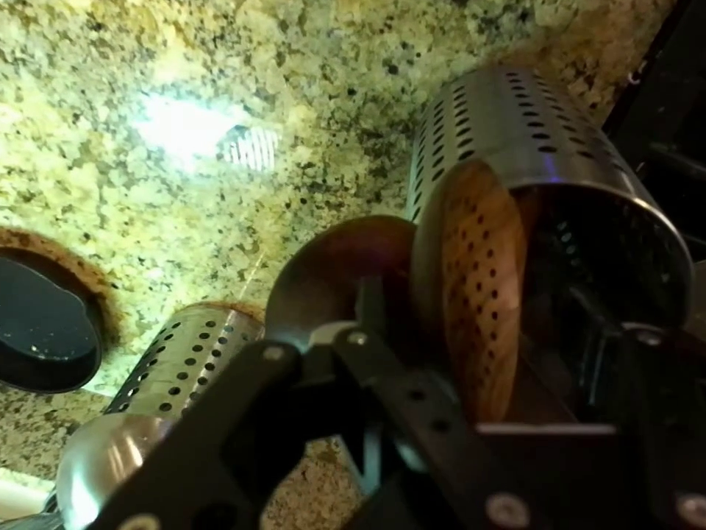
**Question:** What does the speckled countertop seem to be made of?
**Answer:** It looks like granite or a similar speckled stone.

**Question:** How far is the point at <246, 95> from me, looking through this camera? (Unit: centimetres)
**Answer:** About 37.6 centimeters

**Question:** what is distance of the point at <90, 467> to the camera
(Unit: centimetres)
**Answer:** About 25.6 centimeters

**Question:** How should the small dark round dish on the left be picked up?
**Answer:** Grip it gently by the rim and keep it level in case there is something in it.

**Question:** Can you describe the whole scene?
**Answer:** The view looks down at a speckled kitchen counter with perforated metal holders and some utensils on it. A small dark round dish sits at the left, and a bright patch of light reflects off the counter. Dark gripper parts cover much of the bottom of the view.

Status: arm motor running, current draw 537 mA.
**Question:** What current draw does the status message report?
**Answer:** 537 mA

**Question:** Please compare the steel canister at <518, 124> and the point at <89, 154> and say which is nearer to the camera.
**Answer:** The steel canister at <518, 124>

